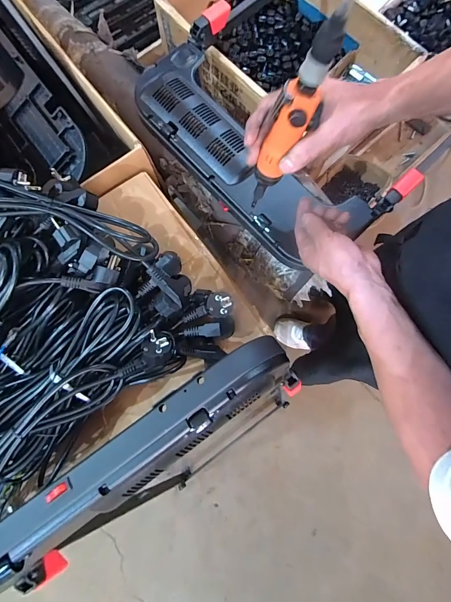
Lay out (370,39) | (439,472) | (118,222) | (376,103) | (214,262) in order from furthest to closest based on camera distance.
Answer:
(370,39), (214,262), (118,222), (376,103), (439,472)

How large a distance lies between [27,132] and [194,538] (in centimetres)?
142.0

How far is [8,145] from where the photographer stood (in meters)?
0.57

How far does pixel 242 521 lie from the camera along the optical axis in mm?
1370

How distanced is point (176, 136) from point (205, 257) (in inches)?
8.94

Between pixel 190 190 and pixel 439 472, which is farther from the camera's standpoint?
pixel 190 190

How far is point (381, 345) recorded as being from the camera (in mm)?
409

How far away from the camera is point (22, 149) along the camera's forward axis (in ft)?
1.83

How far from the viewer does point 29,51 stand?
1.708ft

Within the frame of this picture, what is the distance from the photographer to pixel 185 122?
55.7 centimetres

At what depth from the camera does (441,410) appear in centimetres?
37.1

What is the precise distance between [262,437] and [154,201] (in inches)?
45.72

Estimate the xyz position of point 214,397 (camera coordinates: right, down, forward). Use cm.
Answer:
(-1.1, 10.5, 37.6)

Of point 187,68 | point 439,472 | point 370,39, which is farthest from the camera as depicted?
point 370,39

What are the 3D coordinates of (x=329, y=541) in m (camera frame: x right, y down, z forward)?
(0.418, 0.947, 1.382)

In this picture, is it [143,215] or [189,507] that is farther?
[189,507]

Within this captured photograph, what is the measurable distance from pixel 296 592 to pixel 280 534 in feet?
0.85

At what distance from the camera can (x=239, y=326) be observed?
1.640 ft

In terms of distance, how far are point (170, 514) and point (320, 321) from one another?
3.433 ft

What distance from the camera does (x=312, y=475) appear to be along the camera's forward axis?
140.3 cm

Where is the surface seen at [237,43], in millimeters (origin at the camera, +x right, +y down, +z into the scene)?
(32, -662, 792)

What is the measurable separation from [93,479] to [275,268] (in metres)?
0.40

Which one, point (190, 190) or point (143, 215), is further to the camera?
point (190, 190)
